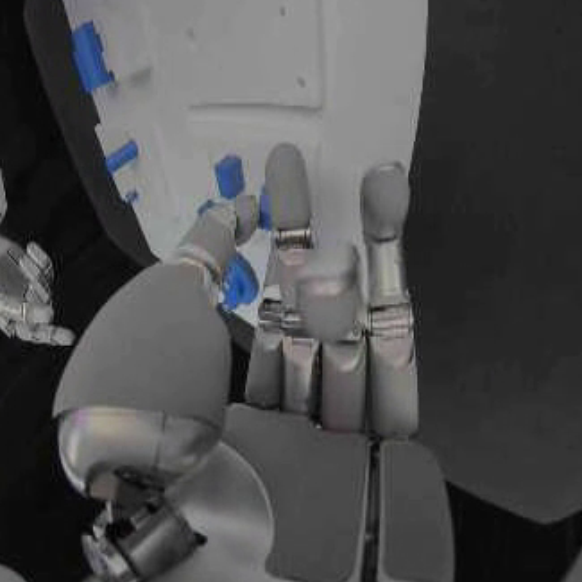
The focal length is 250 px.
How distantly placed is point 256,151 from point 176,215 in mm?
161

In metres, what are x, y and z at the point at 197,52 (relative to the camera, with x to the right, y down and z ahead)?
(-0.055, -0.126, 0.120)

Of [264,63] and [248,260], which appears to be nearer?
[264,63]

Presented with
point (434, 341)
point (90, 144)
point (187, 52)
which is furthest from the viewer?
point (90, 144)

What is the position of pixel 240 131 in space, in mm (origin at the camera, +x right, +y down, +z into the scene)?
(-32, -88, 150)

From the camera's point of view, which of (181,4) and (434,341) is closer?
(181,4)

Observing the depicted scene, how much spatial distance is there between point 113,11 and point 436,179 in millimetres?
261

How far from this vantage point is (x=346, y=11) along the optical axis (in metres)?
0.082

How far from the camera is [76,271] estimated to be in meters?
0.941

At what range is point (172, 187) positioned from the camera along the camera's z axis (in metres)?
0.230

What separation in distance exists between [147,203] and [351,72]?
0.282m

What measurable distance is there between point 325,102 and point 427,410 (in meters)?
0.250

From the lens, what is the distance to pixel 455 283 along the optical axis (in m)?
0.145

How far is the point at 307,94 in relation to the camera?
4.31 inches

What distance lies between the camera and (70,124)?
12.34 inches

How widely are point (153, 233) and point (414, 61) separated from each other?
1.235ft

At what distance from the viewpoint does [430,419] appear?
236 millimetres

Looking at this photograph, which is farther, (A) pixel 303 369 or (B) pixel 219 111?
(B) pixel 219 111

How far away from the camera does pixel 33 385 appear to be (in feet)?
1.957

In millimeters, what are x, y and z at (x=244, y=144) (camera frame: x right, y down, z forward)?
(-30, -81, 153)

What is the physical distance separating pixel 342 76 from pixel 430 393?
227 mm

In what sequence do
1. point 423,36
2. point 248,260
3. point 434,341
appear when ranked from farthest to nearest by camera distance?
1. point 248,260
2. point 434,341
3. point 423,36

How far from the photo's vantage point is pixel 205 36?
0.111m
